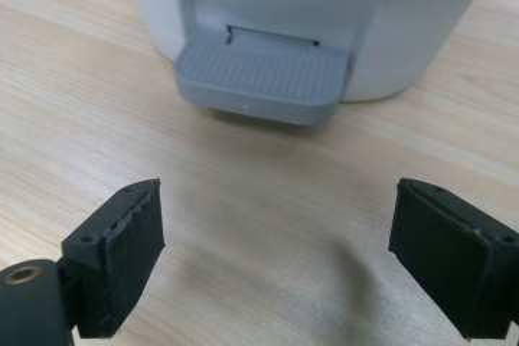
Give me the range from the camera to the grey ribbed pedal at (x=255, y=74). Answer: ~12.5 cm.
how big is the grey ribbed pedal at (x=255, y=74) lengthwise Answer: ~6.8 cm.
